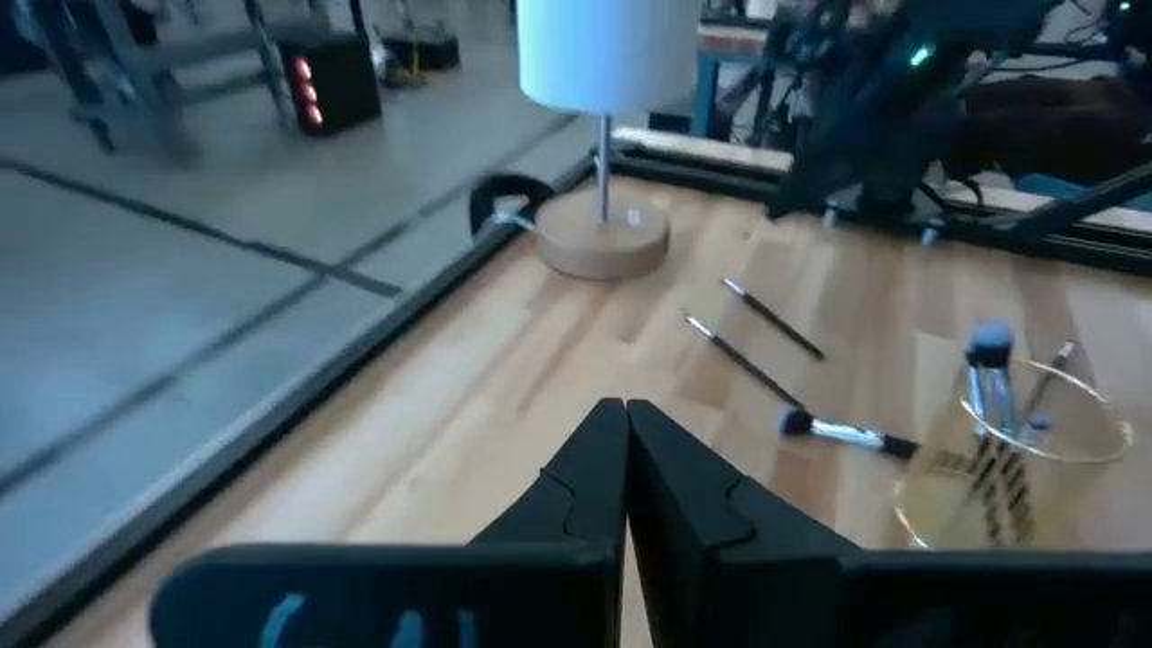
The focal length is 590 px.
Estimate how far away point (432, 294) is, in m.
0.548
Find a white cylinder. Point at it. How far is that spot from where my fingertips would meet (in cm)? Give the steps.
Where the fingertips would meet: pixel (633, 431), depth ≈ 11.0 cm
White cylinder: pixel (605, 47), depth ≈ 45.7 cm
Forward = object depth - fingertip depth = 45.7 - 11.0 = 34.7 cm
Right of the fingertips ≈ 1.0 cm
Down from the fingertips ≈ -24.0 cm
Straight-line distance = sqrt(forward^2 + right^2 + down^2) = sqrt(34.7^2 + 1.0^2 + (-24.0)^2) = 42.2 cm
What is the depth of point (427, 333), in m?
0.518
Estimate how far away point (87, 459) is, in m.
1.477
